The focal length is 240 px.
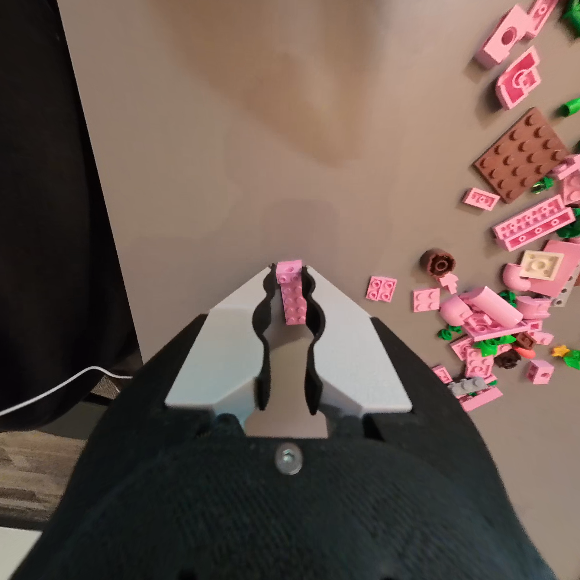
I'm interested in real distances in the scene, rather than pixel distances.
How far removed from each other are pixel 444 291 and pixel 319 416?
0.151 metres

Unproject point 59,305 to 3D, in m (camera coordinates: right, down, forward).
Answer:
(-0.143, 0.010, 0.151)

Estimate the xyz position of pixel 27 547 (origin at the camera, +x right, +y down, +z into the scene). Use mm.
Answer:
(-2012, 1973, 1864)

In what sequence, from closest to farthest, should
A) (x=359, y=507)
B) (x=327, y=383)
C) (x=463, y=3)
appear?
1. (x=359, y=507)
2. (x=327, y=383)
3. (x=463, y=3)

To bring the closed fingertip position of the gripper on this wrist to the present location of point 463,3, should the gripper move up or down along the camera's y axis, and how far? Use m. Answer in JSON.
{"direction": "up", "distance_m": 0.111}

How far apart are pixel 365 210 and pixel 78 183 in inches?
6.79

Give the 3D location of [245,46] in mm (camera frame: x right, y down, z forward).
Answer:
(-22, -118, 118)

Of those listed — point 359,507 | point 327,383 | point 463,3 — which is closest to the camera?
point 359,507

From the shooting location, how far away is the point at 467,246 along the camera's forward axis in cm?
15.1

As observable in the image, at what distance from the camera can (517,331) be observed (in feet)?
0.508

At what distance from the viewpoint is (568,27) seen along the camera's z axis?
10.7cm

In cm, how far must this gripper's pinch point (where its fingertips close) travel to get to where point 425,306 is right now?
9.7

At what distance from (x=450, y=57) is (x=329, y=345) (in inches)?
5.74

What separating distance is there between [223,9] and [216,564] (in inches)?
7.44

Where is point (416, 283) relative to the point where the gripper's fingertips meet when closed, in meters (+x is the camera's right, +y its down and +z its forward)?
(0.085, 0.010, 0.010)

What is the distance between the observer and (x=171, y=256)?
167 mm

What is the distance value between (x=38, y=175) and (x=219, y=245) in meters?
0.099

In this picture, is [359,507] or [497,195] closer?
[359,507]

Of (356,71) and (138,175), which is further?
(138,175)

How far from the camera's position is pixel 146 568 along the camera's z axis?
0.037 m

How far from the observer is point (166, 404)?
64mm

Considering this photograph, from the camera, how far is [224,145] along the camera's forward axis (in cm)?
13.7

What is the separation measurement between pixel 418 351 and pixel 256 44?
212 millimetres

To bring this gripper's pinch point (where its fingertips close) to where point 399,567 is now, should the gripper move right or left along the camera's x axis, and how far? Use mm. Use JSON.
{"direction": "right", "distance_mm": 17}

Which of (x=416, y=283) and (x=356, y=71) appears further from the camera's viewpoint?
(x=416, y=283)

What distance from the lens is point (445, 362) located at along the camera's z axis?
18.8cm

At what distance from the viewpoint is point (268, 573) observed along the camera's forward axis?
1.45 inches
